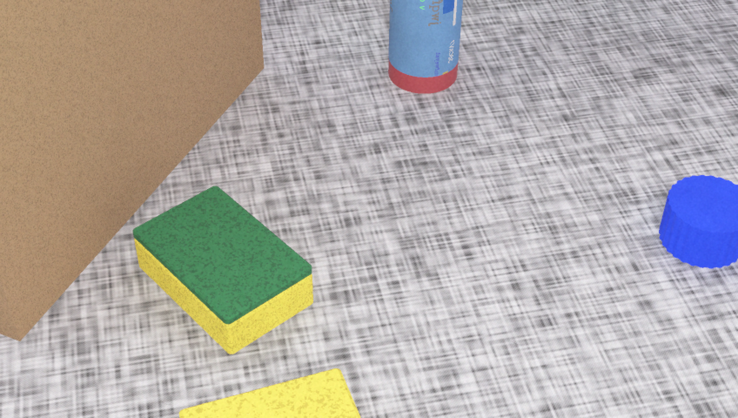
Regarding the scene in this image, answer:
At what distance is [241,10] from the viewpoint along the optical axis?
2.563 feet

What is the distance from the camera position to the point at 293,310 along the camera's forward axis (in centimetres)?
65.2

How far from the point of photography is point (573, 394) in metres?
0.617

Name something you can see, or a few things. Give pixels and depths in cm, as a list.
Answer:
- cap [701,221]: 67.6 cm

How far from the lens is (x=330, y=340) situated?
25.35 inches

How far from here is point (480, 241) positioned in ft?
2.315

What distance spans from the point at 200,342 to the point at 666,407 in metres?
0.266

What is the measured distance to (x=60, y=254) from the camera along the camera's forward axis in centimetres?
65.5

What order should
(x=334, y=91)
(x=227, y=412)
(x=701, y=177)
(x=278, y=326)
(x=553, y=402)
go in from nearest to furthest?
(x=227, y=412), (x=553, y=402), (x=278, y=326), (x=701, y=177), (x=334, y=91)

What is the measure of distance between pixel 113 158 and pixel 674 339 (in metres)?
0.355

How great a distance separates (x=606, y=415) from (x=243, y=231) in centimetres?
23.6

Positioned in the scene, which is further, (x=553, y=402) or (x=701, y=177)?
(x=701, y=177)

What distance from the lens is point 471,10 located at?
0.906m

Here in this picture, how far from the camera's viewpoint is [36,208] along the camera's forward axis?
61.9 cm

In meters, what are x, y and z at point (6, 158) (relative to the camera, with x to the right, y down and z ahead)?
(-0.191, -0.027, 0.580)

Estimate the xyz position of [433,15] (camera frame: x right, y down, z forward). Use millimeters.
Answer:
(46, -136, 775)

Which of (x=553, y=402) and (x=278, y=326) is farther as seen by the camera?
(x=278, y=326)

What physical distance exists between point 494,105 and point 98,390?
0.359 meters
